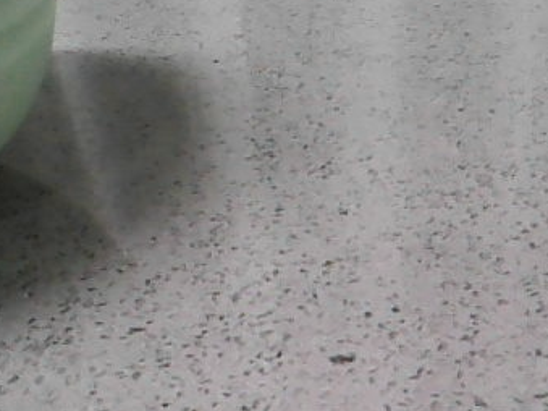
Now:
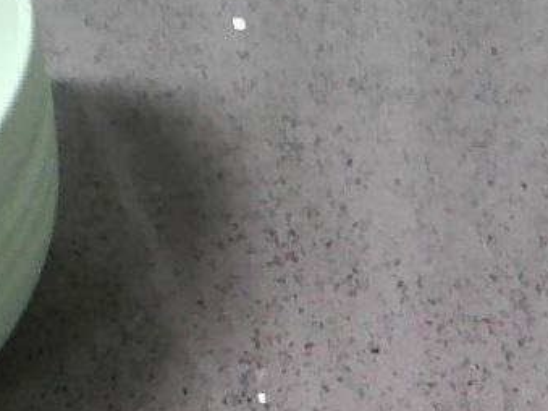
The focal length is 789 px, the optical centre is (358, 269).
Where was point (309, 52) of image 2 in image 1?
[299, 35]
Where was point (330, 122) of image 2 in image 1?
[314, 74]
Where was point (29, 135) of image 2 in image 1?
out of view
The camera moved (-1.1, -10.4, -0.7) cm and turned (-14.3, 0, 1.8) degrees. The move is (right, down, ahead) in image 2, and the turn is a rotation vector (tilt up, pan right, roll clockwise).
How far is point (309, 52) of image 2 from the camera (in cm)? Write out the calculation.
Match in image 1: (299, 35)
Lens distortion: small
Without the rotation = (299, 35) rotated by (14.3, 0, -1.8) degrees = (281, -199)
Disparity in y = -199 - 52 = -251 px
Pixels from centre = -199 - 269 = -468 px
Depth = (focal length * move down - pixels from centre * move ahead) / disparity = (789 * (-10.4) - (-468) * (-0.7)) / (-251) = (-8205.6 - 327.6) / (-251) = -8533.2 / (-251) = 34.0 cm
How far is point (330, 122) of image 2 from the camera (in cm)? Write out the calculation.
Match in image 1: (314, 74)
Lens distortion: small
Without the rotation = (314, 74) rotated by (14.3, 0, -1.8) degrees = (300, -152)
Disparity in y = -152 - 122 = -274 px
Pixels from centre = -152 - 269 = -421 px
Depth = (focal length * move down - pixels from centre * move ahead) / disparity = (789 * (-10.4) - (-421) * (-0.7)) / (-274) = (-8205.6 - 294.7) / (-274) = -8500.3 / (-274) = 31.0 cm
